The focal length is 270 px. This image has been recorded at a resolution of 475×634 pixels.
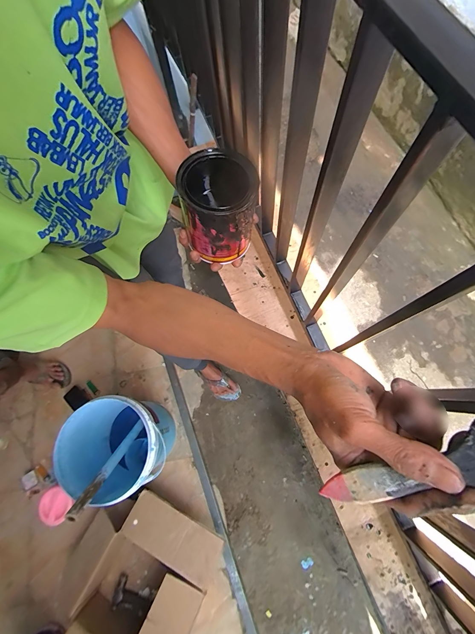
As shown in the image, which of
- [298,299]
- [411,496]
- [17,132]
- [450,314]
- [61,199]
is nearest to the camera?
[411,496]

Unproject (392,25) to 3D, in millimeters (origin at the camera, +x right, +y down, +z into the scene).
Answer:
(105, -197, 184)

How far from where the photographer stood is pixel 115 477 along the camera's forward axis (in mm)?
913

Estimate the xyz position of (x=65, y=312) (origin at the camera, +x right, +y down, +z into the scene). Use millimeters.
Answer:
(-170, -4, 268)

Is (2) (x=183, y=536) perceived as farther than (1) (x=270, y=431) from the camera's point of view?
No

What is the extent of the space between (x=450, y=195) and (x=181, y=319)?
1783mm

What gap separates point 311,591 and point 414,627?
21.59 inches

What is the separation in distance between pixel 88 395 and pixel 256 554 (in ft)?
3.12

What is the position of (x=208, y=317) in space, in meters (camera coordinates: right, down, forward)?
(-0.033, 0.001, 0.312)

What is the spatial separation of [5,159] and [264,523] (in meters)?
1.30

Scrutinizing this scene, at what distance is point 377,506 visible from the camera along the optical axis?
2.179ft

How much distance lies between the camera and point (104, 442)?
3.557 ft

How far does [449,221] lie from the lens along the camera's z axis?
1504 millimetres

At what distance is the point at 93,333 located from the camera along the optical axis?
1.35 metres

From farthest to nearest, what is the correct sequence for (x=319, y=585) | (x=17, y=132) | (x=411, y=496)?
(x=319, y=585), (x=17, y=132), (x=411, y=496)

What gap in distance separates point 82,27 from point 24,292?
0.23 metres

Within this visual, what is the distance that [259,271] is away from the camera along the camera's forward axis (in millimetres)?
866

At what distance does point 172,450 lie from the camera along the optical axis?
1129 millimetres

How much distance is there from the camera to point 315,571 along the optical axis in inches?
40.60

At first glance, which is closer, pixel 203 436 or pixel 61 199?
pixel 61 199

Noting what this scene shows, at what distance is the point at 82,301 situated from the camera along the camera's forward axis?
0.895ft

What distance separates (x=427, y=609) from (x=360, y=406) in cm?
78.8

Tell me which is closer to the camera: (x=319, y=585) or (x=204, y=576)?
(x=204, y=576)
